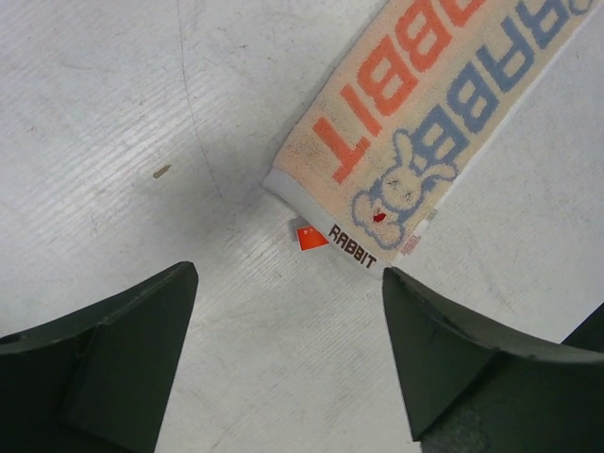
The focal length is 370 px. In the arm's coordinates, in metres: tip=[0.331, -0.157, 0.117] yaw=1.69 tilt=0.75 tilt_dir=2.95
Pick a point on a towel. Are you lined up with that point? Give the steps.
Towel: pixel (428, 84)
Where the gripper would land if lowered straight down: (251, 230)
Offset right in the image ≈ 0.126 m
Offset up in the image ≈ 0.100 m
Image right, in the arm's axes = (cos(yaw), sin(yaw)) = (cos(1.69), sin(1.69)) = (-0.119, 0.993)
Image up, in the arm's axes = (-sin(yaw), cos(yaw)) = (-0.993, -0.119)
Move = offset right · image right + offset up · image up = 0.126 · (-0.119, 0.993) + 0.100 · (-0.993, -0.119) = (-0.114, 0.113) m
Target = tip + move = (0.331, -0.157) + (-0.114, 0.113) = (0.217, -0.044) m
Length of the move = √((-0.114)² + 0.113²) = 0.161 m
Lined up (within 0.02 m)? 0.161 ≥ 0.02, so no
